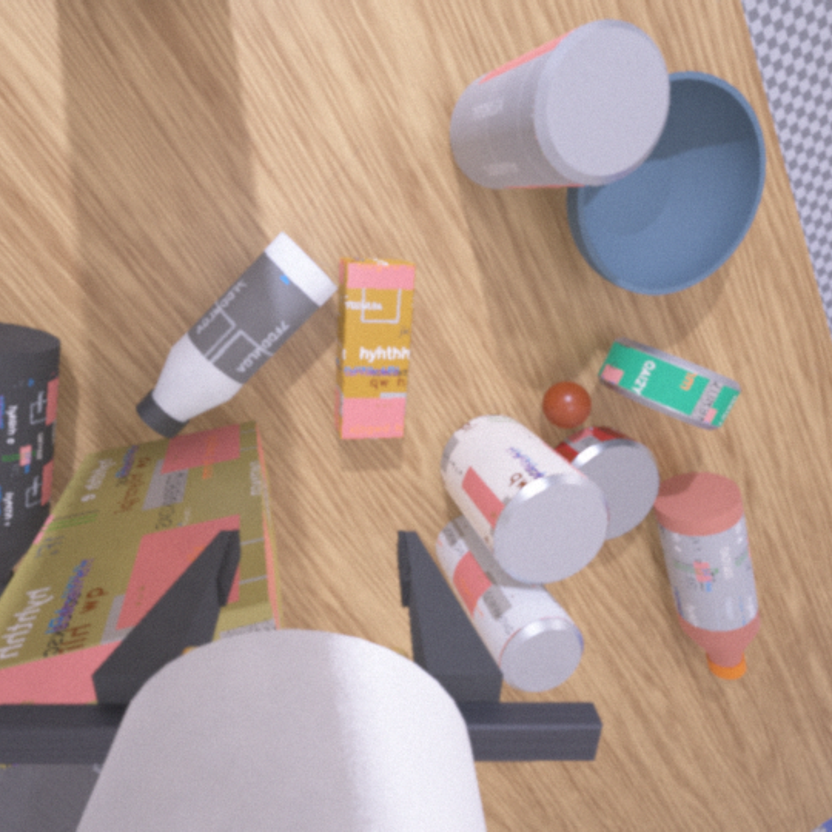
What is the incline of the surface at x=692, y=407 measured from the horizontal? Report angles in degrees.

12 degrees.

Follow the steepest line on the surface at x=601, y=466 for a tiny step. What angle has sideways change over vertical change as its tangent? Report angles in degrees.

90 degrees.

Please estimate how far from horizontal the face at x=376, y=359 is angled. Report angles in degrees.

0 degrees.

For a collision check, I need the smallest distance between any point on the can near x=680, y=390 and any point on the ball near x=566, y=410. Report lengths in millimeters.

10 mm.

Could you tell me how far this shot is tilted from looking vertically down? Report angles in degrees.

25 degrees.

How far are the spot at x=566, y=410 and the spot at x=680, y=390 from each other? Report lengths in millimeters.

72 mm.

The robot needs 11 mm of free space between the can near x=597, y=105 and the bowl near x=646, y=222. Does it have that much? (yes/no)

No.

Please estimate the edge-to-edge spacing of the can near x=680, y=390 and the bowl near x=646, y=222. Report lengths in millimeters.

31 mm.

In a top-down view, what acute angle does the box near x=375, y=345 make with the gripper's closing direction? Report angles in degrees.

88 degrees.

